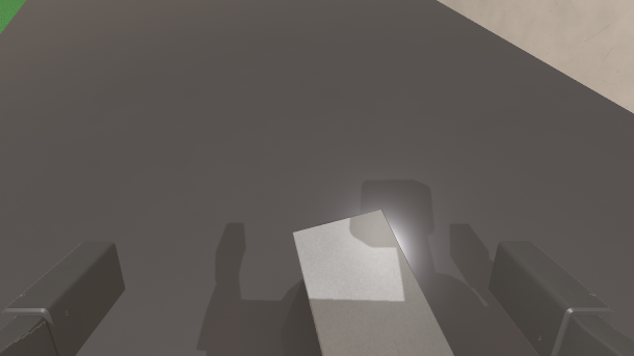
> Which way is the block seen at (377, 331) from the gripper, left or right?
Right.
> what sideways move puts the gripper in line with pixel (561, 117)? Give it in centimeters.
Right by 17 centimeters.
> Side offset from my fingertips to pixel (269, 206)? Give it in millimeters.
Left by 21 millimeters.
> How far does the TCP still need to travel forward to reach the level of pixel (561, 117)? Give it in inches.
Approximately 5 inches.
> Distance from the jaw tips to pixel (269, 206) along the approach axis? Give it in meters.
Approximately 0.09 meters.
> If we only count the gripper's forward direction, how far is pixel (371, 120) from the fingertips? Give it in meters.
Approximately 0.15 meters.
